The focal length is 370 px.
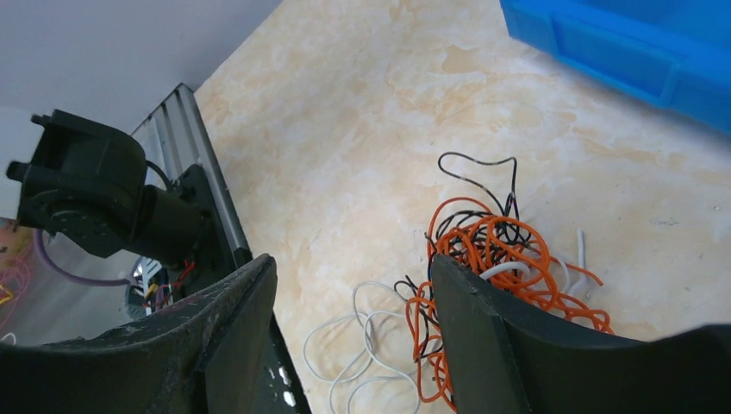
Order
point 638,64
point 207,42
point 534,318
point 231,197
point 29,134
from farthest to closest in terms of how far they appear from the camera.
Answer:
point 207,42, point 231,197, point 29,134, point 638,64, point 534,318

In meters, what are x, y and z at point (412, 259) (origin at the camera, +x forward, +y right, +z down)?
(0.251, 0.031, 0.033)

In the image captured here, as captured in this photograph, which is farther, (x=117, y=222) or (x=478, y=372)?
(x=117, y=222)

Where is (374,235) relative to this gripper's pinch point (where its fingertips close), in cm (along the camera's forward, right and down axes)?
(12.7, 1.0, -0.1)

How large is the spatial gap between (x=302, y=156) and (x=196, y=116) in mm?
238

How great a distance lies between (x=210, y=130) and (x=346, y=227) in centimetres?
27.5

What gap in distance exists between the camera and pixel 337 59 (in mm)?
392

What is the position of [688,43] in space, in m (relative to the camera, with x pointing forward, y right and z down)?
(0.163, 0.143, -0.073)

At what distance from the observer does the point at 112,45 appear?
502 millimetres

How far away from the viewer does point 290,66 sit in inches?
17.09

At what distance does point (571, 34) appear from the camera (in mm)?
206

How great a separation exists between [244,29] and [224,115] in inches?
7.18

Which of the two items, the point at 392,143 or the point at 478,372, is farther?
the point at 392,143

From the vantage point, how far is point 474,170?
0.255m

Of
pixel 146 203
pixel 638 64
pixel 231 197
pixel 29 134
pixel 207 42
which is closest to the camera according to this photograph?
pixel 638 64

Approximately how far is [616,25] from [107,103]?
0.625 metres

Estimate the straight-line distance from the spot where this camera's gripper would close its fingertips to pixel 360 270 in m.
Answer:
0.122

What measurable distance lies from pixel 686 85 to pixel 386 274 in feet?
0.618

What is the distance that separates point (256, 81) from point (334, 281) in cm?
30.3

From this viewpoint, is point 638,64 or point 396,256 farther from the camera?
point 396,256

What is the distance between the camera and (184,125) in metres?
0.508

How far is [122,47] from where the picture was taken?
509mm

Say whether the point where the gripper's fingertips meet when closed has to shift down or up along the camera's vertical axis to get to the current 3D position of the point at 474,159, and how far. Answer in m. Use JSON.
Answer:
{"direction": "up", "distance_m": 0.055}

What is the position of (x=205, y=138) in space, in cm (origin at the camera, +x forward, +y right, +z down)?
(47.2, -20.4, -9.0)

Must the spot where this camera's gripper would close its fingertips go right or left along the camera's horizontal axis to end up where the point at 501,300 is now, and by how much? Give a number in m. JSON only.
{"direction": "right", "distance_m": 0.038}

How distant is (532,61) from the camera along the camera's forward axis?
26.7 cm

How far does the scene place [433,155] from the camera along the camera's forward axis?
27.8 cm
